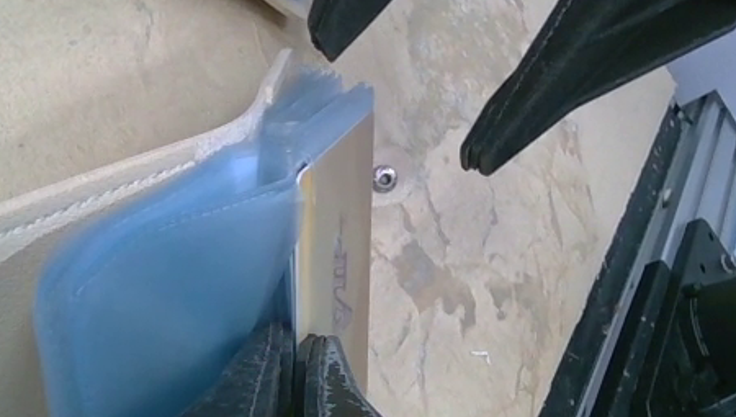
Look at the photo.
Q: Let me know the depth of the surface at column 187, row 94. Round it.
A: 24 cm
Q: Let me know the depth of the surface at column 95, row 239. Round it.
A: 9 cm
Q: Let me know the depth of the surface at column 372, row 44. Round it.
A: 33 cm
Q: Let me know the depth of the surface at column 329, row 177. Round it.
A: 15 cm
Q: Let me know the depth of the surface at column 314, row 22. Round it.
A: 18 cm
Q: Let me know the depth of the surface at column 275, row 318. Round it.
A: 14 cm
